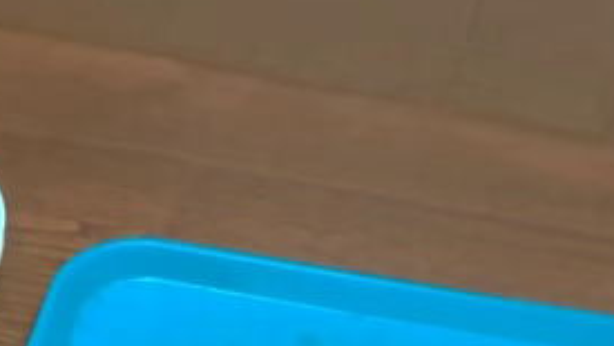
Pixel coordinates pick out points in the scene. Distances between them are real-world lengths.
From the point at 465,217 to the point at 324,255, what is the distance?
0.388 feet

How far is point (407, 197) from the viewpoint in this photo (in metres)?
0.495

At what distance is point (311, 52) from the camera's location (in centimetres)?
61.1

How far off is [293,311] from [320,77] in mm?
299

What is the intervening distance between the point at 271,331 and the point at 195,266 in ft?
0.167

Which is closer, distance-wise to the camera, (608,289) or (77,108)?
(608,289)

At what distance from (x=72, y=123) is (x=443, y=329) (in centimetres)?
27.0

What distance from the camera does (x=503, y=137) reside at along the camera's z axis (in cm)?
61.4

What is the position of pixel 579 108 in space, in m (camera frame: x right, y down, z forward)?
(0.230, -0.056, 0.650)

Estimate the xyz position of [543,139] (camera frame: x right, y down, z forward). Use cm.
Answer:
(19.5, -2.8, 63.2)

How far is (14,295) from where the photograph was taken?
329 mm

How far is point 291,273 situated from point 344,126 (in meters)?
0.216

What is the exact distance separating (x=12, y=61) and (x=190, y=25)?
147mm

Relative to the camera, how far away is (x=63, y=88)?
20.21 inches

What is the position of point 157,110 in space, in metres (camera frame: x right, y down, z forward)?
(-0.110, -0.046, 0.519)

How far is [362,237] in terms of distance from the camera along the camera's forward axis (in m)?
0.442

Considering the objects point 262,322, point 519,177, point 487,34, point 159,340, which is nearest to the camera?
point 159,340

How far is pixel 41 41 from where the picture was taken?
1.890ft

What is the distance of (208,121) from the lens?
52.1 centimetres

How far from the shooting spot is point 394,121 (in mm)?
593

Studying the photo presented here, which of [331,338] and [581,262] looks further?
[581,262]

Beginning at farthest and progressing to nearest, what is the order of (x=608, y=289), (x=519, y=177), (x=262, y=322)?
(x=519, y=177), (x=608, y=289), (x=262, y=322)

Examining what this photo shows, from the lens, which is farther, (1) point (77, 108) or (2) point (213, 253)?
(1) point (77, 108)
